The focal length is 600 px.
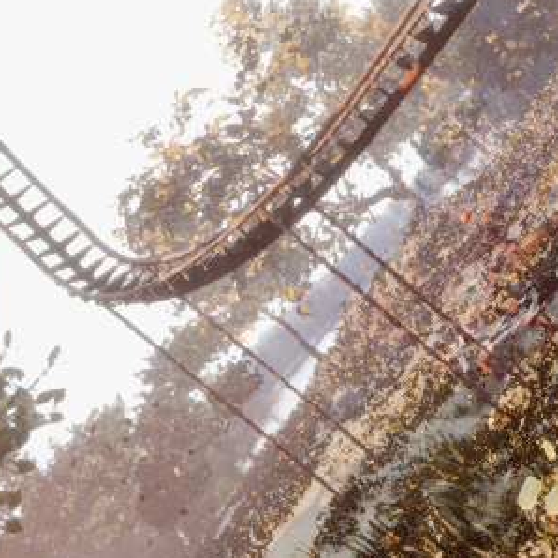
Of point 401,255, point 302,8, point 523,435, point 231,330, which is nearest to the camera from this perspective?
point 523,435

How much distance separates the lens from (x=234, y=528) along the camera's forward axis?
45.3 m

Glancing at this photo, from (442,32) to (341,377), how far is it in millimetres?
42547

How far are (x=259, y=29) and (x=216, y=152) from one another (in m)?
25.8

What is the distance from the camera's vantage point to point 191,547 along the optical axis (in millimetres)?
62111

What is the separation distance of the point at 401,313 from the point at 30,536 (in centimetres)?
4168

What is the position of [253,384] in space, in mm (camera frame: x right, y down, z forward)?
(-2494, 13777, 79935)

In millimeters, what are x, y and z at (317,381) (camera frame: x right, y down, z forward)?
(4514, 10713, 63096)

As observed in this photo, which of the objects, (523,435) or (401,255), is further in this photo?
(401,255)

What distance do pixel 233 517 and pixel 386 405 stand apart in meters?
24.3

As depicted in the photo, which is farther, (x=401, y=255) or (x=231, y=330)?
(x=231, y=330)

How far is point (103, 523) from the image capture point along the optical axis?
73238 mm

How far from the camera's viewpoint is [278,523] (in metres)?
32.7

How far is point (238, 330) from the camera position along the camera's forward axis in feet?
255

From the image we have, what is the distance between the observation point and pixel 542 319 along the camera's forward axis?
19399 mm

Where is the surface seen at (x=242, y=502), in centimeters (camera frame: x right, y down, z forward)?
(-261, 1929, 5313)

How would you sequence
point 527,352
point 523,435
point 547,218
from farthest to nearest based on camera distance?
point 547,218
point 527,352
point 523,435

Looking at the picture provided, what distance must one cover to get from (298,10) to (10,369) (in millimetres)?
55182

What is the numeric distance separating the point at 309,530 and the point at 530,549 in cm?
1923

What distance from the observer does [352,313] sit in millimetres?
61447

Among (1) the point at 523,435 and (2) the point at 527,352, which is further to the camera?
(2) the point at 527,352

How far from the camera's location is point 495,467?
40.7 feet

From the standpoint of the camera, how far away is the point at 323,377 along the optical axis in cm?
6238
